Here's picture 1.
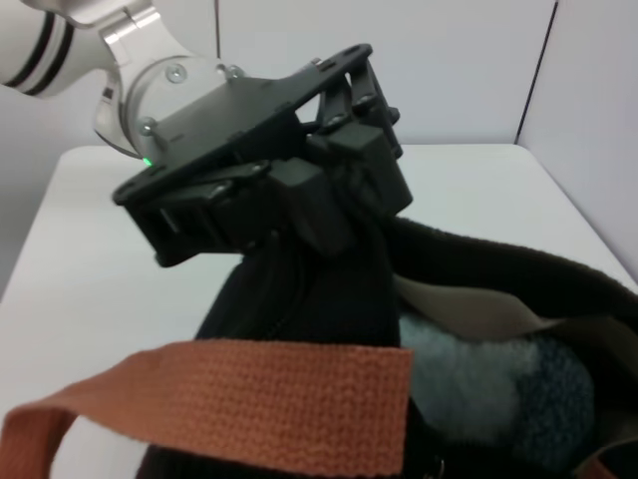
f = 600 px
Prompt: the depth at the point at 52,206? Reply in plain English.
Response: 675 mm or so.

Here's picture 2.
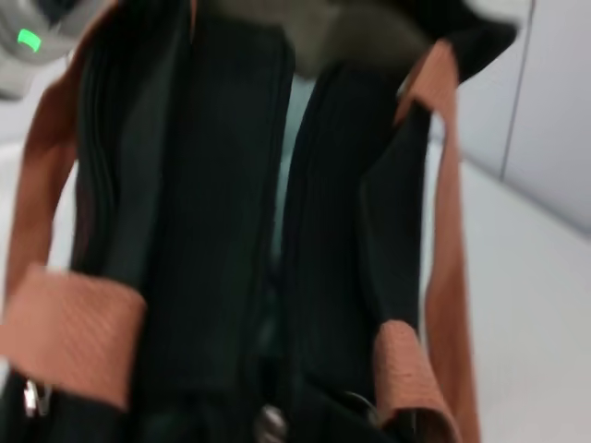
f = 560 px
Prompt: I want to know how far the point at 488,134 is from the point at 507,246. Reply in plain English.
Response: Straight line: 168 mm.

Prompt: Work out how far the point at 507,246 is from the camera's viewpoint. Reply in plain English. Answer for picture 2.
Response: Approximately 629 mm.

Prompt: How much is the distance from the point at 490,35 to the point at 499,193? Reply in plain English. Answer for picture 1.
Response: Straight line: 206 mm.

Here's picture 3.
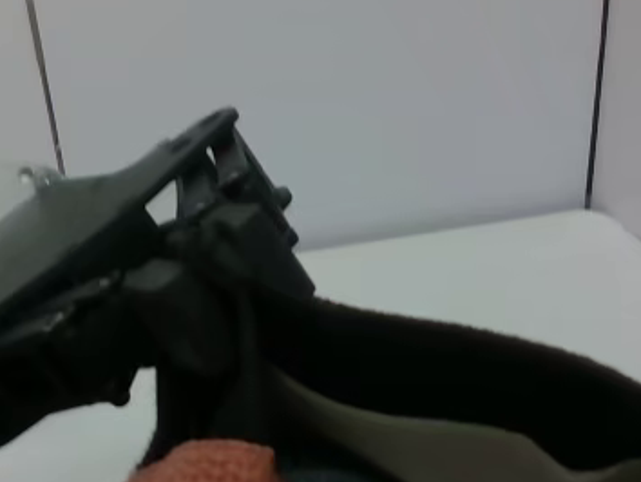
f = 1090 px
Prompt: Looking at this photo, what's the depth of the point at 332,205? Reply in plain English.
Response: Roughly 874 mm from the viewpoint.

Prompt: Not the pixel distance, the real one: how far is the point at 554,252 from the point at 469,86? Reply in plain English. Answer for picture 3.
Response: Roughly 142 mm in a straight line.

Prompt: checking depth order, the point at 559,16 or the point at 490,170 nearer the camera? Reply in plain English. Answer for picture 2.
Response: The point at 559,16, I think.

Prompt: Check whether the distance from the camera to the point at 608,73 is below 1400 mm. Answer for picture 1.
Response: Yes.

